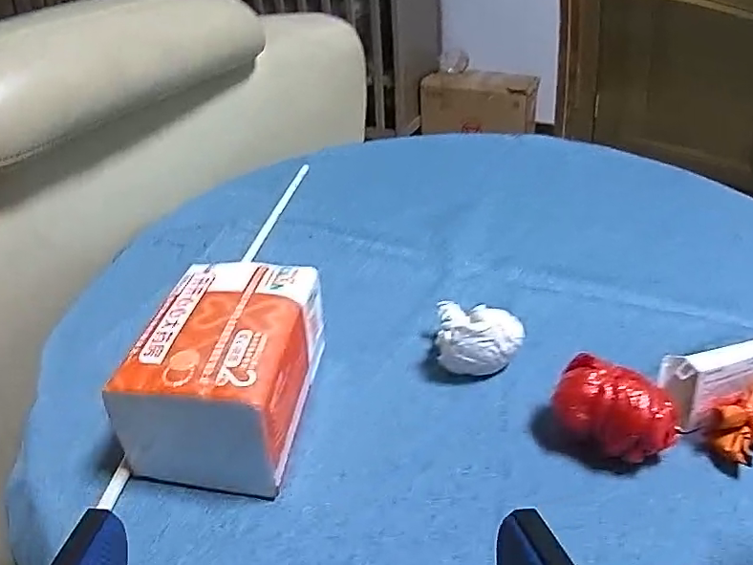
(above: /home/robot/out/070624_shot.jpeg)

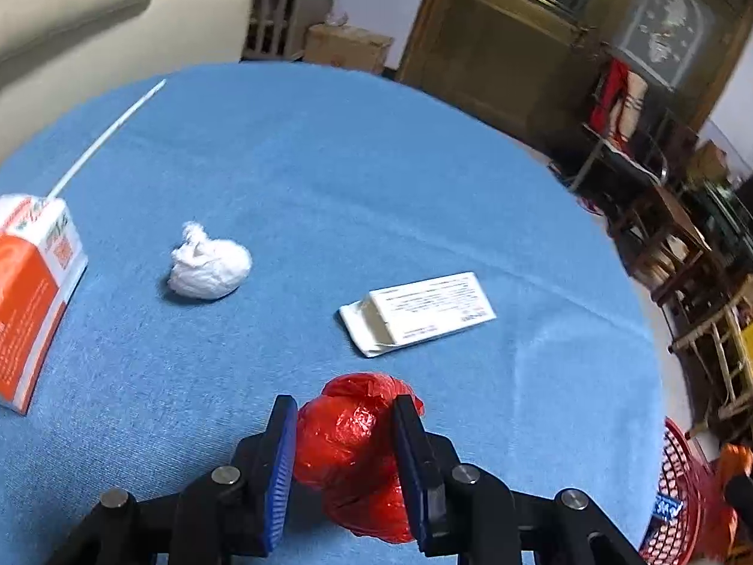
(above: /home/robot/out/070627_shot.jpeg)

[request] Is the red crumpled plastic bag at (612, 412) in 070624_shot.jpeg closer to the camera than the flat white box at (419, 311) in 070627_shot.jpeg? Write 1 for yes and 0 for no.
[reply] 0
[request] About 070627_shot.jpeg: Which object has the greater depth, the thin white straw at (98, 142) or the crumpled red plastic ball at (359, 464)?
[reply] the thin white straw
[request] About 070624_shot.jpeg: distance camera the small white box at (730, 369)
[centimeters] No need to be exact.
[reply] approximately 30 cm
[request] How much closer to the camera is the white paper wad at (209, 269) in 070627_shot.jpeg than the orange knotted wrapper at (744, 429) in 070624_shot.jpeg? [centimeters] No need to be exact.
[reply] 7 cm
